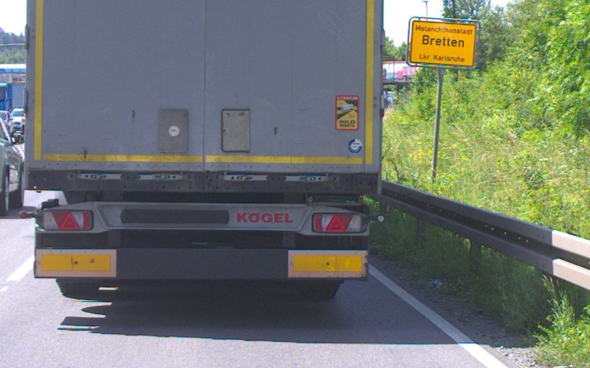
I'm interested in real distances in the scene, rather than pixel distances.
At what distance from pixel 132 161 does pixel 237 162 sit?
2.40 ft

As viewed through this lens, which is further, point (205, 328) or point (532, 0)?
point (532, 0)

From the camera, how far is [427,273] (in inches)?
797

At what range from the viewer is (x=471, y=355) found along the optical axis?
42.5ft

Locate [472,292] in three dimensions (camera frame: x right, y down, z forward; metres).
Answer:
(1.58, 0.95, 17.56)

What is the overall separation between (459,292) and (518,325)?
2810 millimetres

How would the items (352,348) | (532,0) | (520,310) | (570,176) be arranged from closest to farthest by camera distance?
(352,348) < (520,310) < (570,176) < (532,0)

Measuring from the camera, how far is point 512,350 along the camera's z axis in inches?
529

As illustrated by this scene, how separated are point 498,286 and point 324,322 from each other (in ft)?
10.9

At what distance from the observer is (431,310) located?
16.1 m

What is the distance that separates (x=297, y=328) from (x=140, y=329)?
1.14m

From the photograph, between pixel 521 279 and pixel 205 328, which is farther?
pixel 521 279

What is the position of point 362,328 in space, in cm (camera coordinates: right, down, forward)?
(49, 104, 1436)

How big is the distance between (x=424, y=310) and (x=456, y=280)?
2723mm

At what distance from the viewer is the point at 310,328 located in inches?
566

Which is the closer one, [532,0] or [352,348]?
[352,348]

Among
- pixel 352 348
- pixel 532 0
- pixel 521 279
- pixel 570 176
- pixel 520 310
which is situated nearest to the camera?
pixel 352 348

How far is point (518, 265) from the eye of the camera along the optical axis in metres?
15.1

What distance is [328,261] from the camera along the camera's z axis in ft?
45.9

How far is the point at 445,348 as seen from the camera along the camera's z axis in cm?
1338

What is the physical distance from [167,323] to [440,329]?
6.60 ft

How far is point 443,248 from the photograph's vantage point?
19.2m

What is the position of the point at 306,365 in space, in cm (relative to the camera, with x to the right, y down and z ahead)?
(7, 113, 1237)
